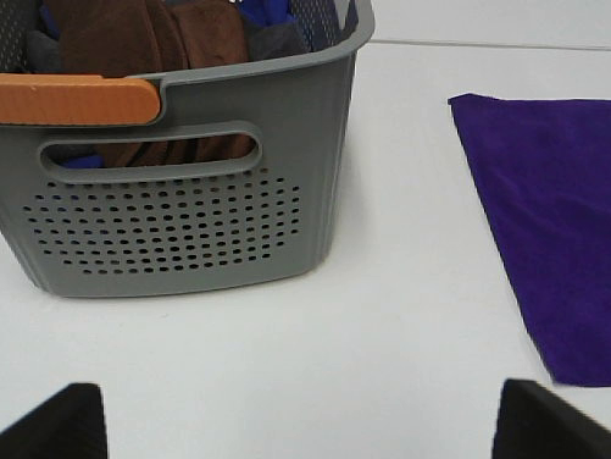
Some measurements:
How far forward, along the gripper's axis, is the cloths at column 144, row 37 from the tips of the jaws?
0.407 meters in the pointing direction.
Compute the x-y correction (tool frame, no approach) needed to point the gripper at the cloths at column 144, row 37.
Just 0.116 meters left and 0.072 meters up.
